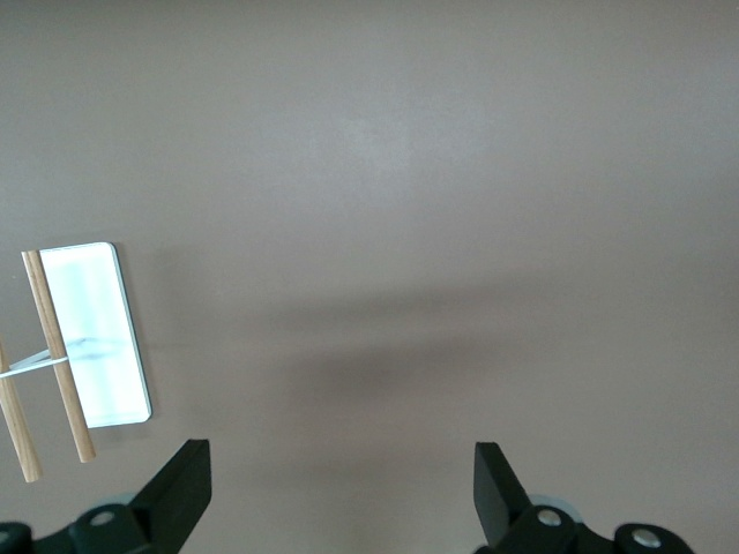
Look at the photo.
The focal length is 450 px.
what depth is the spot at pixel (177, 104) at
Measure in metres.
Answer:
about 0.532 m
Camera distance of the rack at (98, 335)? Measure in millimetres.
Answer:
about 579 mm
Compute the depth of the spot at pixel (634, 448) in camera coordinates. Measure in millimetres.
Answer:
about 588 mm
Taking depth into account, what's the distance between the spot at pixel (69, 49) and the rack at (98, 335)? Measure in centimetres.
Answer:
about 35.0 cm
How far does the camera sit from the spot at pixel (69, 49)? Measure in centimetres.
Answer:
about 52.5 cm
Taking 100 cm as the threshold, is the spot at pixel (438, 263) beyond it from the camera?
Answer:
no
